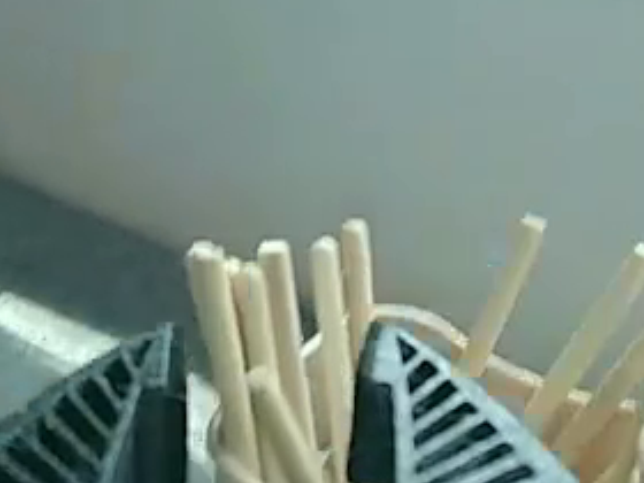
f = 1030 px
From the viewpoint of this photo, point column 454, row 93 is 48.2 cm away.
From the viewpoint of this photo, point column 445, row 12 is 47.0 cm away.
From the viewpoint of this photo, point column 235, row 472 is 19.0 cm away.
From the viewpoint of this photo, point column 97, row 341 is 50.9 cm away.
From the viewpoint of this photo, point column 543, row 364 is 50.2 cm away.
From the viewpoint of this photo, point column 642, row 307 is 46.4 cm away.
